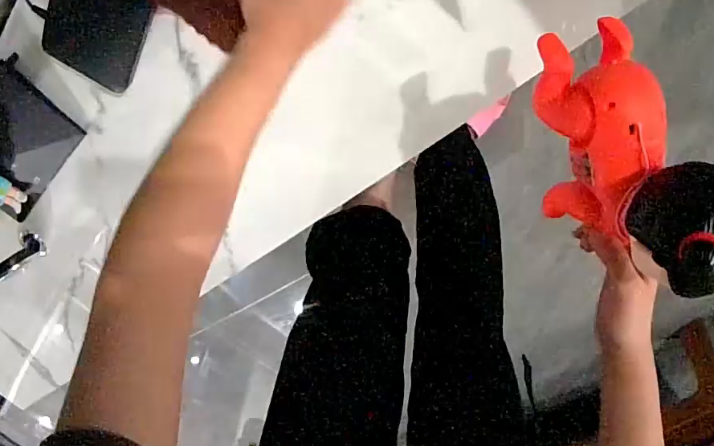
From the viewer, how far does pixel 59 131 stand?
1.553ft

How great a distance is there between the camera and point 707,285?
201mm

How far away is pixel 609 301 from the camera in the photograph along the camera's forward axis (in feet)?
1.013

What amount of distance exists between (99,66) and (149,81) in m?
0.058

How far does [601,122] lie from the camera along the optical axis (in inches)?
9.73

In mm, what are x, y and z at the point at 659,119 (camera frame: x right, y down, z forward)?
(174, -55, 241)

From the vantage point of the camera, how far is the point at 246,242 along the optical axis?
535 mm

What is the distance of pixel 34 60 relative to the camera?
0.414 m

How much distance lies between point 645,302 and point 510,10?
244 mm

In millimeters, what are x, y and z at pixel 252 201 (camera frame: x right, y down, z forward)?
(-106, -20, 494)

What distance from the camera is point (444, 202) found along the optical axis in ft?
2.584

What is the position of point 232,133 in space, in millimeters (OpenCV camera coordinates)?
(-80, -55, 305)

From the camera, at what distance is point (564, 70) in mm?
259

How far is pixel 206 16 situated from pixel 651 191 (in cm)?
36.3

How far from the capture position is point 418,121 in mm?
428
